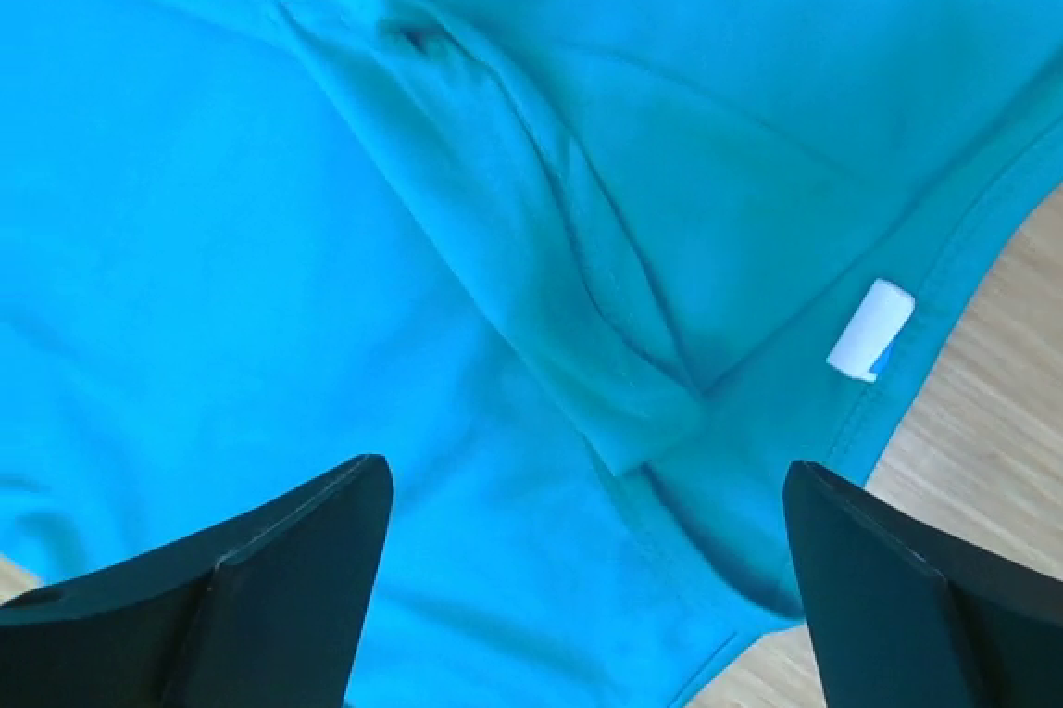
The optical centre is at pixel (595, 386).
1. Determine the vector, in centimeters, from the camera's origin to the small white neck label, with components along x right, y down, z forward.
(7.6, -1.9, 19.2)
